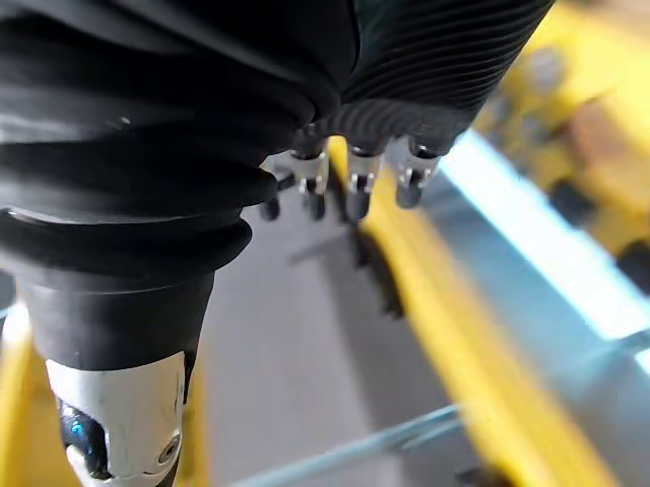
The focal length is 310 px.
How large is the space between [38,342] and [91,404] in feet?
0.054

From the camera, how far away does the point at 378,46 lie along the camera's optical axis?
71 millimetres

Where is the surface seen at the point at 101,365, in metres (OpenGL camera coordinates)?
(-0.044, -0.022, -0.062)

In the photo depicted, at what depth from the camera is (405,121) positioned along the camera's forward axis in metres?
0.099

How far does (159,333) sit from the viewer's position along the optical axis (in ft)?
0.218

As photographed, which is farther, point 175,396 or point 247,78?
point 175,396

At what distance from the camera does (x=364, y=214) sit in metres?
0.213

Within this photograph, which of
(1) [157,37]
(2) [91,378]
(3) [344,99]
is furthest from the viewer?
(3) [344,99]

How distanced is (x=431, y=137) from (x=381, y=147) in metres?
0.046

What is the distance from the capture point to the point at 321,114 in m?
0.066

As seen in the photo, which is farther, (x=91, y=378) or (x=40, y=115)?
(x=91, y=378)

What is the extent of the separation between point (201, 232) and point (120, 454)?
0.055 m

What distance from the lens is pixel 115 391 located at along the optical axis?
66 mm

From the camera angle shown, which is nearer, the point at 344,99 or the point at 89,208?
the point at 89,208

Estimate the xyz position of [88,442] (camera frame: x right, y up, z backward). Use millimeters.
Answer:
(-49, -40, -66)

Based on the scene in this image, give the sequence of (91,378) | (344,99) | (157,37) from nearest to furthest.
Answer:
(157,37) → (91,378) → (344,99)

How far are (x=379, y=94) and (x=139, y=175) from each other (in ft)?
0.226

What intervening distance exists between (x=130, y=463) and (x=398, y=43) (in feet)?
0.383

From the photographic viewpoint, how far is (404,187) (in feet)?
0.580

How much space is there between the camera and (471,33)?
70mm

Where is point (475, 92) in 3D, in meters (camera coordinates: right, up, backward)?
(0.046, 0.047, -0.089)

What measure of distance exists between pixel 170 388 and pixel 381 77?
0.311 feet

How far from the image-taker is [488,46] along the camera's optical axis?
0.240ft
